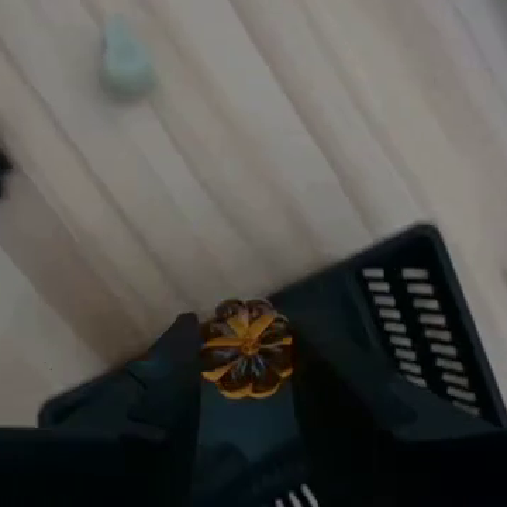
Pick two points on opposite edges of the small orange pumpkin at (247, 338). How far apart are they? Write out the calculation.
Real size ≈ 2.2 cm
Edges: (247, 300), (247, 397)
Size in pixels = 397 - 300 = 97 px
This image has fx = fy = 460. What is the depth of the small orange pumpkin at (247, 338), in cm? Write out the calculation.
Depth = focal length × real size / size in pixels = 460 × 2.2 / 97 = 10.4 cm
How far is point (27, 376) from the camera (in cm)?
19.6
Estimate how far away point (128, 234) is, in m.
0.200
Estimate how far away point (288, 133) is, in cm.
20.9
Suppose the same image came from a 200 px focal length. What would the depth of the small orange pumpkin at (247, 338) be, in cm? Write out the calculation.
Depth = focal length × real size / size in pixels = 200 × 2.2 / 97 = 4.5 cm
